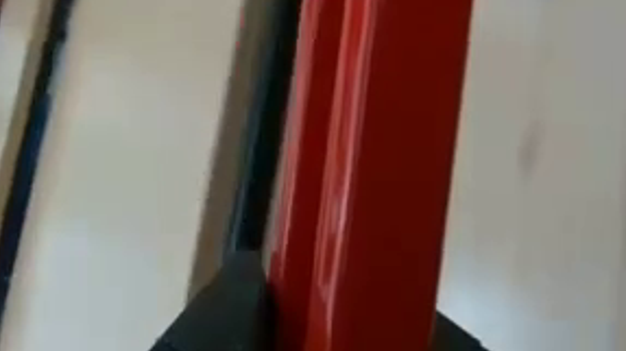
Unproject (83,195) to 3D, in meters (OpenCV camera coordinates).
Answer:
(-0.276, 0.024, 0.821)

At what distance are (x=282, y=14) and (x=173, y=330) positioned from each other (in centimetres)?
42.1

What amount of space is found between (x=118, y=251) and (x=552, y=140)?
481 millimetres

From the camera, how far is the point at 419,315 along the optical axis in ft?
0.204

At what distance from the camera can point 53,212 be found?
0.933 m

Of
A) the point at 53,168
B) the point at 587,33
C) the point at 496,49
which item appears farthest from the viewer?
the point at 53,168

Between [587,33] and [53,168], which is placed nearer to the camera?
[587,33]

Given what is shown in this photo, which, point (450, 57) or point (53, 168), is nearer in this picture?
point (450, 57)

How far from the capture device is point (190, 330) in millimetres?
76

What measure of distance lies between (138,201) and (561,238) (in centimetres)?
46.3

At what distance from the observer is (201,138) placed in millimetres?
556

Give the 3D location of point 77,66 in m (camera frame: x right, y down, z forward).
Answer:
(-0.359, -0.165, 1.034)

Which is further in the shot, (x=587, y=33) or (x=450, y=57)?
(x=587, y=33)

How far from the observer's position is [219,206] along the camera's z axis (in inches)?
20.45

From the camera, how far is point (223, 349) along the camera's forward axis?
0.234ft

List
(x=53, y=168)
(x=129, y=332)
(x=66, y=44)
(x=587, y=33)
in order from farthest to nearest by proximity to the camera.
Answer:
(x=66, y=44) > (x=53, y=168) > (x=129, y=332) > (x=587, y=33)

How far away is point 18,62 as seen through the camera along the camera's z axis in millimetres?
1250

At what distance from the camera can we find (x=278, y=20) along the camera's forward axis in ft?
1.569

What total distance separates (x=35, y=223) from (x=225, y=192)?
605 mm

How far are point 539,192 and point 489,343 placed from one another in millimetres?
61

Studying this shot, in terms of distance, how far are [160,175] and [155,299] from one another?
115 millimetres

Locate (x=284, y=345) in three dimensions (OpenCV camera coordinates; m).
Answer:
(-0.004, 0.020, 0.082)

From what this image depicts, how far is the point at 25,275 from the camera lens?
100.4 centimetres
